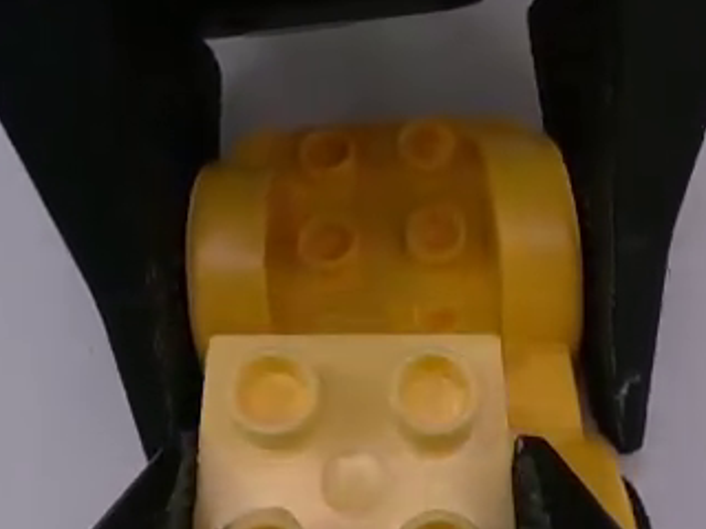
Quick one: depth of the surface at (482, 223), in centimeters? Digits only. 12.2
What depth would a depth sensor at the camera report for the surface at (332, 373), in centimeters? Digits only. 9.5
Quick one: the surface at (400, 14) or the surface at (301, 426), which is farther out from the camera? surface at (400, 14)
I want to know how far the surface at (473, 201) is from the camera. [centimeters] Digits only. 12.3
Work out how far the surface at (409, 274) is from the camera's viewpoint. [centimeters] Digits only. 12.1
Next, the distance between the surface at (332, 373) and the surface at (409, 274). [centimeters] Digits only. 3.0
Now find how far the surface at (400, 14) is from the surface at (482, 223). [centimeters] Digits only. 4.2
